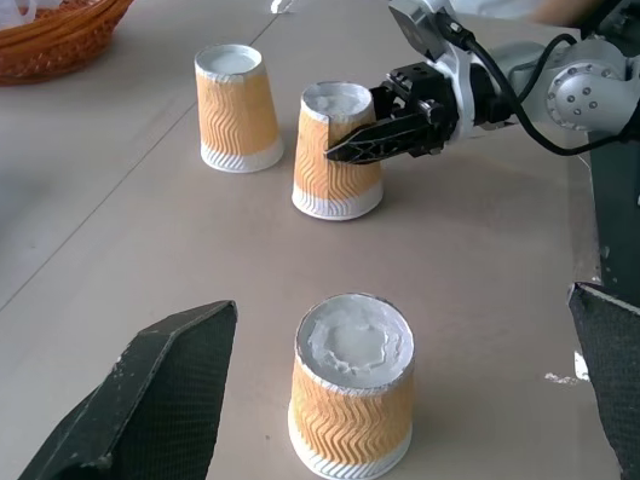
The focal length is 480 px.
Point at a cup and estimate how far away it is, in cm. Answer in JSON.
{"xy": [236, 113], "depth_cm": 36.4}
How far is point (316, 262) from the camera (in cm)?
34.8
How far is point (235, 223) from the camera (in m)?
0.369
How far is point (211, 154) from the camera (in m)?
0.400
